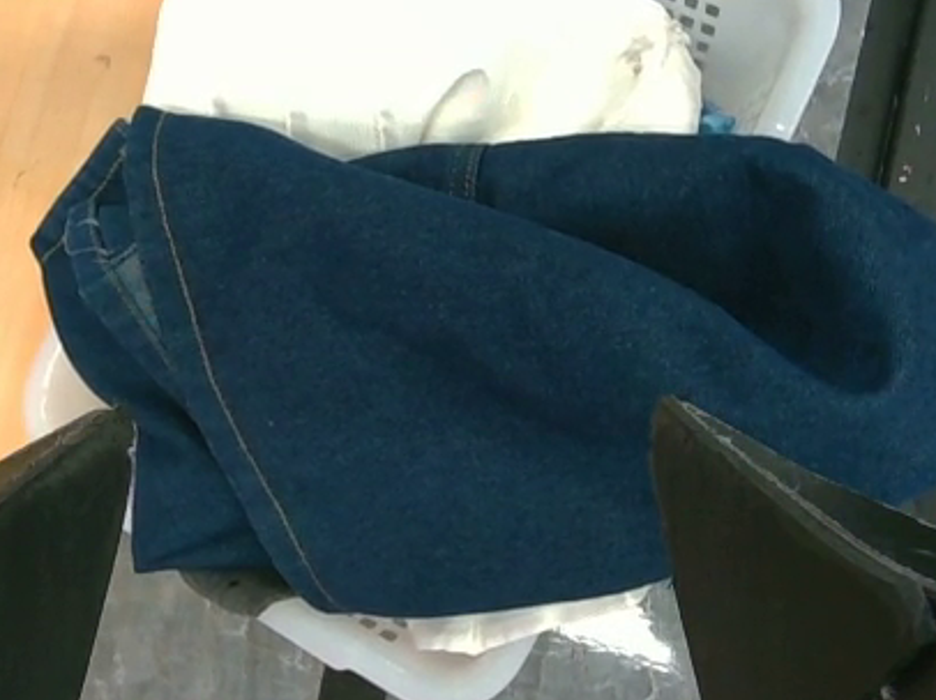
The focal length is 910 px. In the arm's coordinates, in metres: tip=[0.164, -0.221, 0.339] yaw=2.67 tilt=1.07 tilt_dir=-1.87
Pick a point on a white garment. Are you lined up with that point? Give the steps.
White garment: at (335, 19)
Spot straight below the gripper: (545, 439)
Offset right in the picture ≈ -0.077 m
Offset up in the picture ≈ 0.164 m
Picture right, in the arm's axes = (cos(yaw), sin(yaw)) = (cos(2.67), sin(2.67)) = (-0.891, 0.454)
Picture up, in the arm's axes = (-sin(yaw), cos(yaw)) = (-0.454, -0.891)
Move = offset right × picture right + offset up × picture up = -0.077 × (-0.891, 0.454) + 0.164 × (-0.454, -0.891) = (-0.006, -0.181) m
Goal = tip + move = (0.164, -0.221) + (-0.006, -0.181) = (0.158, -0.402) m
Length of the move = √((-0.006)² + (-0.181)²) = 0.181 m
Lined up (within 0.02 m)? 0.181 ≥ 0.02, so no
